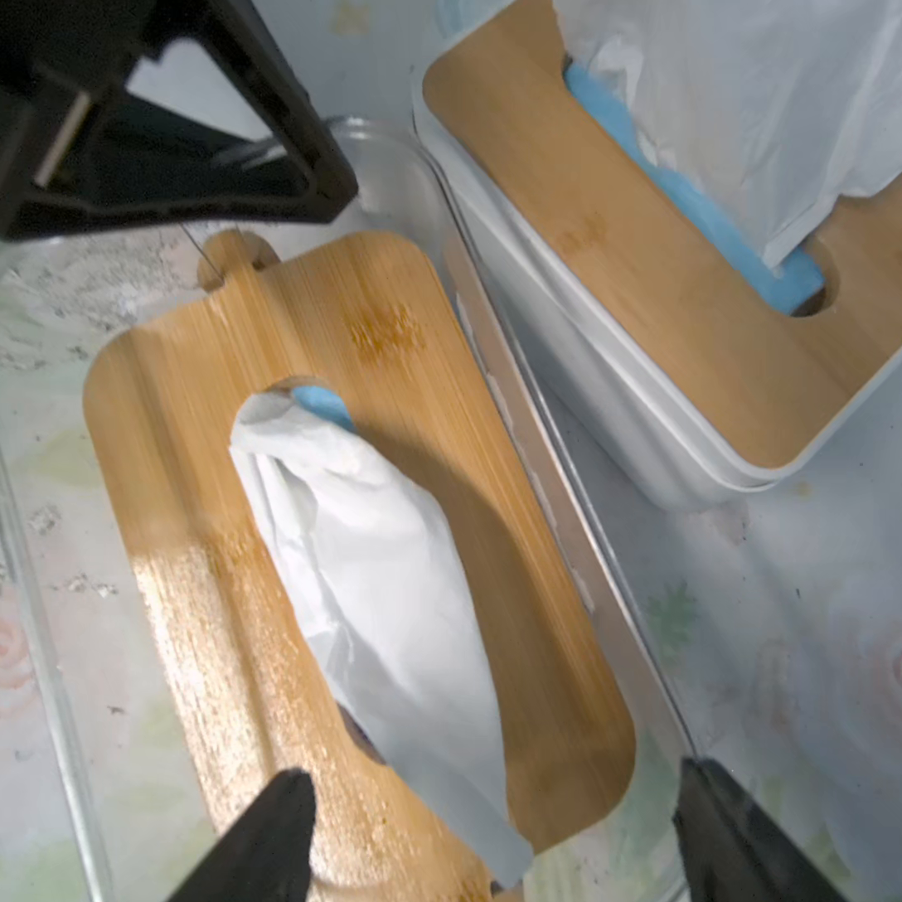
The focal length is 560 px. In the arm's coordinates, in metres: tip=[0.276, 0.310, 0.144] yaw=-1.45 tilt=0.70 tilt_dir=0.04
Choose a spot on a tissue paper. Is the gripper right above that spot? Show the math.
Tissue paper: pixel (792, 70)
Where the gripper would land: (477, 744)
Error right in the picture ≈ 0.079 m
Error up in the picture ≈ 0.154 m
Picture right, in the arm's axes = (cos(yaw), sin(yaw)) = (cos(-1.45), sin(-1.45)) = (0.121, -0.993)
Picture up, in the arm's axes = (-sin(yaw), cos(yaw)) = (0.993, 0.121)
Move = error right * picture right + error up * picture up = 0.079 * (0.121, -0.993) + 0.154 * (0.993, 0.121) = (0.162, -0.060) m
Target = tip + move = (0.276, 0.310) + (0.162, -0.060) = (0.438, 0.250) m
Distance to move = sqrt(0.162^2 + (-0.060)^2) = 0.173 m
Lined up (within 0.02 m)? 0.173 >= 0.02, so no
